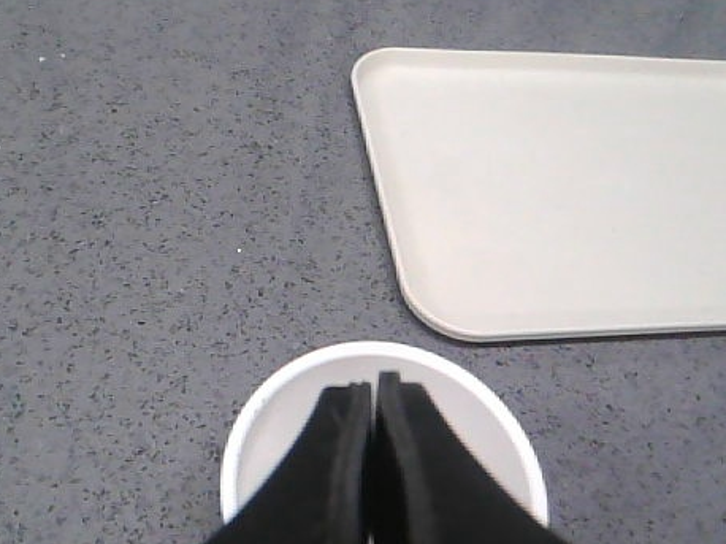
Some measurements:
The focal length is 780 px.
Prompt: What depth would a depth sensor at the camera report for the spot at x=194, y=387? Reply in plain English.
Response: The camera is 32.7cm from the spot at x=194, y=387.

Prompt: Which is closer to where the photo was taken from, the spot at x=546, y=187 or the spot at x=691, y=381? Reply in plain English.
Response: The spot at x=691, y=381 sits closer.

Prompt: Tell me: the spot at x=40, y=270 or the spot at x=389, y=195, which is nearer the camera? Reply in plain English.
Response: The nearer one is the spot at x=40, y=270.

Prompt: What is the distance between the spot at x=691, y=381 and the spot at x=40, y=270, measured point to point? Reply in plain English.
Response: About 30.5cm apart.

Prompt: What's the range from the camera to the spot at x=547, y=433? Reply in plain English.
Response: Estimated at 34.3cm.

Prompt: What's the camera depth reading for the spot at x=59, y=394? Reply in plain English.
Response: Close to 31.4cm.

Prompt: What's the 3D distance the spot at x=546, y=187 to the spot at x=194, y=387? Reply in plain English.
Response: Approximately 22.8cm.

